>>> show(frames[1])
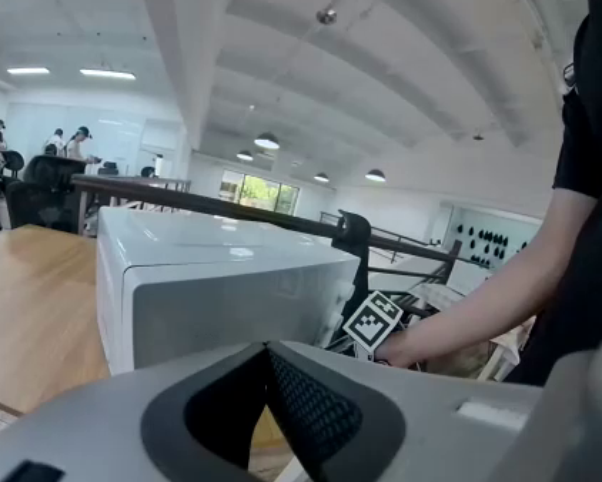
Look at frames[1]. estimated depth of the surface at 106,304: 0.20 metres
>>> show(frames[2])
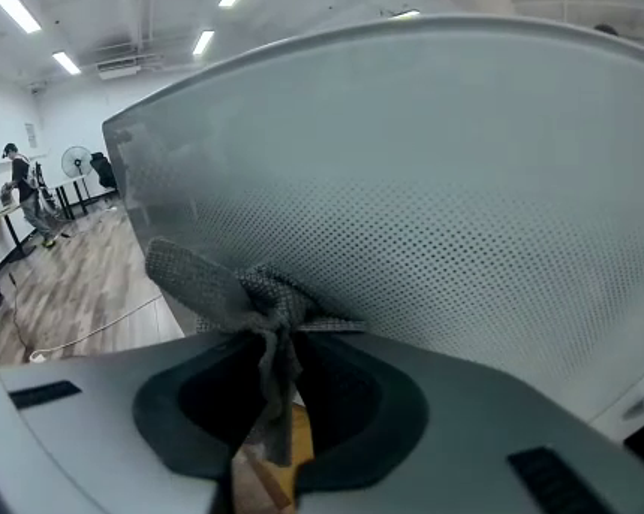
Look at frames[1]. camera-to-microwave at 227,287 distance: 0.20 metres
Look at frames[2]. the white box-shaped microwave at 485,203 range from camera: 0.05 metres
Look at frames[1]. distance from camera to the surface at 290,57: 2.83 metres
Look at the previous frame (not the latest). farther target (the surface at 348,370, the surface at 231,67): the surface at 231,67
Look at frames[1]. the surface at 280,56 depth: 2.82 metres
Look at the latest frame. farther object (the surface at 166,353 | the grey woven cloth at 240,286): the grey woven cloth at 240,286
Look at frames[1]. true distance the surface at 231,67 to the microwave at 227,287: 4.49 metres
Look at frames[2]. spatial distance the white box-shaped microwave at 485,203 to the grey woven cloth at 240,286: 0.10 metres
